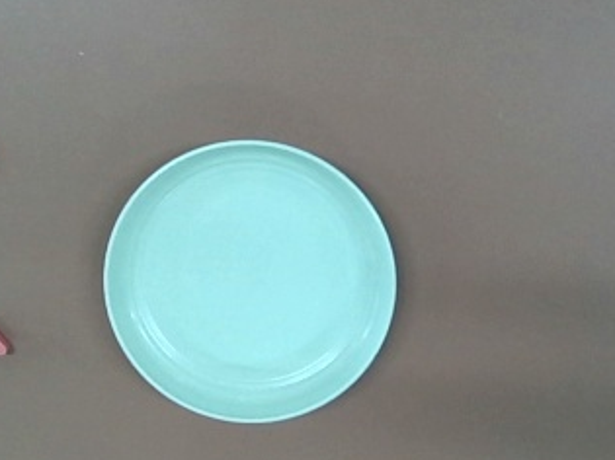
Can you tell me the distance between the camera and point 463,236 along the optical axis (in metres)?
0.53

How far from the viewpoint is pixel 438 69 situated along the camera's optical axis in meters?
0.51

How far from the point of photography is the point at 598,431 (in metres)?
0.56

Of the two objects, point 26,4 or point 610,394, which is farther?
point 610,394

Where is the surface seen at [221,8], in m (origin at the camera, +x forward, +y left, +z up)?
(0.504, 0.057, 0.145)

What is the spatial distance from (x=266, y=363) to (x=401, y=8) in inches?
10.30

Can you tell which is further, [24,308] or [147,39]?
[24,308]

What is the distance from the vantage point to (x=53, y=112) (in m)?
0.52

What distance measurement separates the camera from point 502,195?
1.722ft

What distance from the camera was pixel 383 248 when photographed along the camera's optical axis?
51.0cm

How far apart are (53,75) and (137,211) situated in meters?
0.11

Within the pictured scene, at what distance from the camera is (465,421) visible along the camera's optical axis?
0.56m

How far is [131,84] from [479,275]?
274 millimetres

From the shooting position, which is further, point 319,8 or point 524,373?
point 524,373

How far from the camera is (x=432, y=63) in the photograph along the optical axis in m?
0.51

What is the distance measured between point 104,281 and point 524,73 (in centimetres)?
31.4

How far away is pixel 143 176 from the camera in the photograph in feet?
1.72

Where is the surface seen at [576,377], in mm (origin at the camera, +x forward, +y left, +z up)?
(548, -196, -108)

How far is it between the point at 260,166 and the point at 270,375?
152mm

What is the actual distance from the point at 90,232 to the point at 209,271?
8.9cm

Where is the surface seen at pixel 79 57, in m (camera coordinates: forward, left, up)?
(0.510, 0.154, 0.116)
